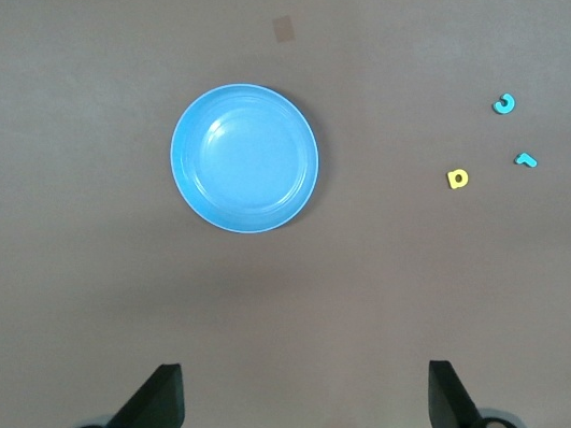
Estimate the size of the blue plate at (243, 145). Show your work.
Actual span ≈ 19.7 cm
Opposite edges: (244, 84), (244, 232)
Span in the image = 232 − 84 = 148 px
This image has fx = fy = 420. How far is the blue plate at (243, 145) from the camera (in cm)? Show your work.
Depth = focal length × actual span / span in the image = 420 × 19.7 / 148 = 55.9 cm
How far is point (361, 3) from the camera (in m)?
0.52
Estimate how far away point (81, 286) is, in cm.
62.7
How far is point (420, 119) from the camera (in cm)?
55.6
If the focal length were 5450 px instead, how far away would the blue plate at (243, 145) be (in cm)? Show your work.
Depth = focal length × actual span / span in the image = 5450 × 19.7 / 148 = 725.4 cm
